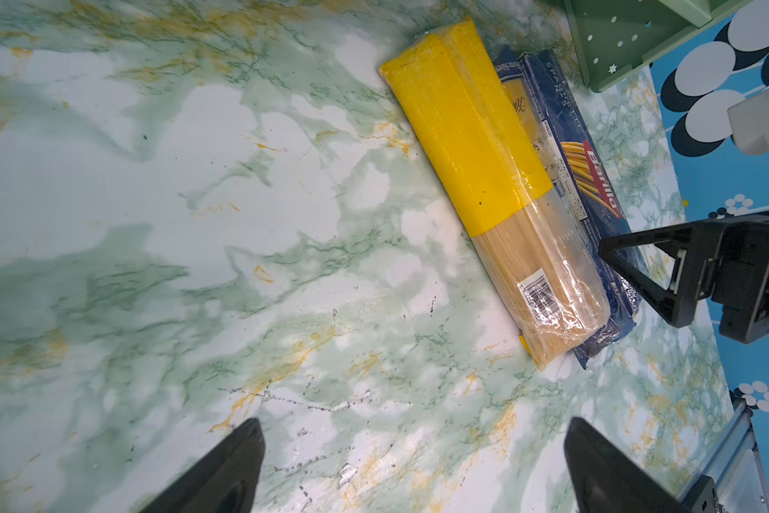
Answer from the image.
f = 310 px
If you want to line up with the yellow-topped bag at pixel (x=441, y=77), is it a left or a right move?
right
How far ahead along the tool axis is the yellow-topped bag at pixel (x=441, y=77) from the TCP?
202 mm
tell me up or down in the wrist image to point at the yellow-topped bag at pixel (x=441, y=77)
up
